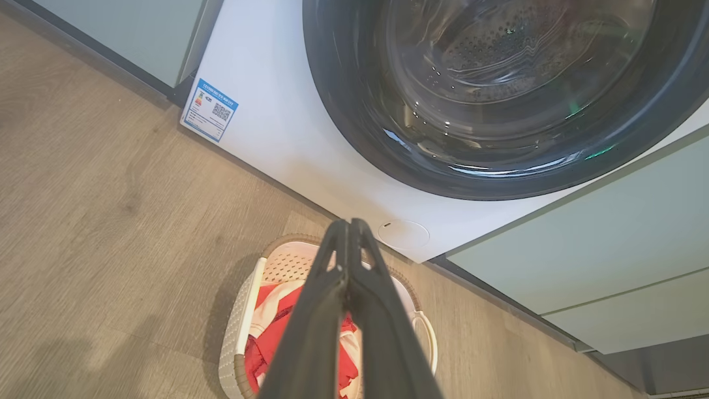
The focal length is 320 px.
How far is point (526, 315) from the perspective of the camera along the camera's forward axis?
1.029 metres

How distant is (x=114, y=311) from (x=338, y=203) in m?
0.394

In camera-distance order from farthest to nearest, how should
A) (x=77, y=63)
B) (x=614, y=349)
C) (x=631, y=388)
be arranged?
(x=631, y=388) → (x=614, y=349) → (x=77, y=63)

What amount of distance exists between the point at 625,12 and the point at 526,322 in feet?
3.101

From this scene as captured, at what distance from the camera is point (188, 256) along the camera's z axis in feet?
1.637

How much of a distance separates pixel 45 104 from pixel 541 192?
77.8 centimetres

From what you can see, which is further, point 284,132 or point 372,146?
point 284,132

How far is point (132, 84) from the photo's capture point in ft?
1.894

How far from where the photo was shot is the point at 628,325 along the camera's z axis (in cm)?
91.2

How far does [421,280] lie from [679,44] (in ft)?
2.091

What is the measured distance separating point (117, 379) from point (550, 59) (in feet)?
2.191

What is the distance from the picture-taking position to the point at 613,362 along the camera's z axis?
111.5 centimetres

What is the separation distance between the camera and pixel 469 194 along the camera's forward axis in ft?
1.676

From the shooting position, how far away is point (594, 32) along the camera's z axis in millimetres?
357

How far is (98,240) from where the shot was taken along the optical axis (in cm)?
43.9

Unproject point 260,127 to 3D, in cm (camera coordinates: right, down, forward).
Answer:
(-15.8, -12.1, 53.5)

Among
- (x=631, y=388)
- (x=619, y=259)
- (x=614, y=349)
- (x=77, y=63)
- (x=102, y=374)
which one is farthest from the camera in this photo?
(x=631, y=388)

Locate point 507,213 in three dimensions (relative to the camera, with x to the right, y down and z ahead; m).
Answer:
(0.285, 0.026, 0.593)

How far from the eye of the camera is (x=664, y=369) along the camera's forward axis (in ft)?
3.612

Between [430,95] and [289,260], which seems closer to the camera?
[430,95]

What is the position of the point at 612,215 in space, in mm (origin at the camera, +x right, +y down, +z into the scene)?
(480, 30, 578)

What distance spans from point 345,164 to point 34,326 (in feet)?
1.514
